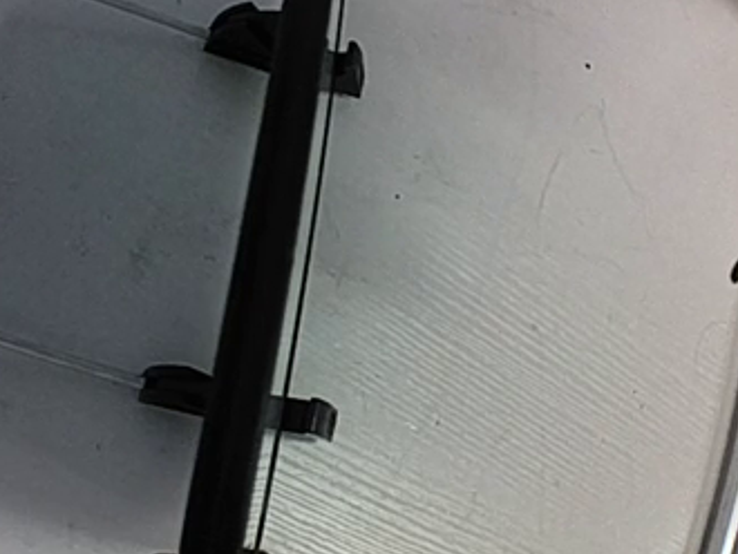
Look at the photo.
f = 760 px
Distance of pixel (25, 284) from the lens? Roughly 10.4 in from the viewpoint.
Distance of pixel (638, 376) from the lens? Roughly 15.1 in from the viewpoint.
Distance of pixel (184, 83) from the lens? Roughly 12.4 in from the viewpoint.
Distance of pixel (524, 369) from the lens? Roughly 13.8 in from the viewpoint.
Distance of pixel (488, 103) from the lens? Roughly 15.3 in from the viewpoint.
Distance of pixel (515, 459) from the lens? Roughly 13.3 in from the viewpoint.
